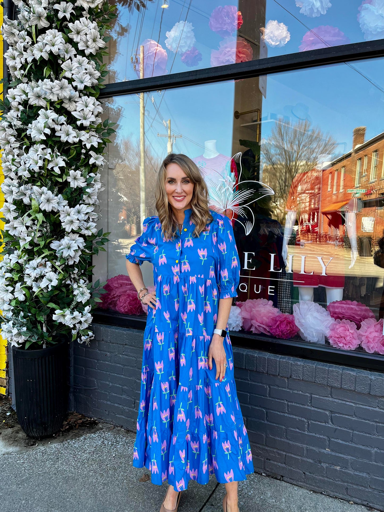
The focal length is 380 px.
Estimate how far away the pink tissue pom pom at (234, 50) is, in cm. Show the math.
Edges: (210, 55), (252, 48)
Real size ≈ 34.4 cm
Apparent size = √((252 - 210)² + (55 - 48)²) = 43 px
Depth = focal length × real size / apparent size = 380 × 34.4 / 43 = 304.0 cm
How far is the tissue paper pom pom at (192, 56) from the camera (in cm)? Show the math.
Edges: (183, 62), (199, 50)
Real size ≈ 17.2 cm
Apparent size = √((199 - 183)² + (62 - 50)²) = 20 px
Depth = focal length × real size / apparent size = 380 × 17.2 / 20 = 326.8 cm
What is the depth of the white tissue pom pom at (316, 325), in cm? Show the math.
Edges: (313, 301), (313, 342)
Real size ≈ 28.9 cm
Apparent size = 342 - 301 = 41 px
Depth = focal length × real size / apparent size = 380 × 28.9 / 41 = 267.9 cm
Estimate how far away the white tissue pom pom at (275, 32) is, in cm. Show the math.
Edges: (262, 37), (290, 36)
Real size ≈ 21.9 cm
Apparent size = √((290 - 262)² + (37 - 36)²) = 28 px
Depth = focal length × real size / apparent size = 380 × 21.9 / 28 = 297.2 cm
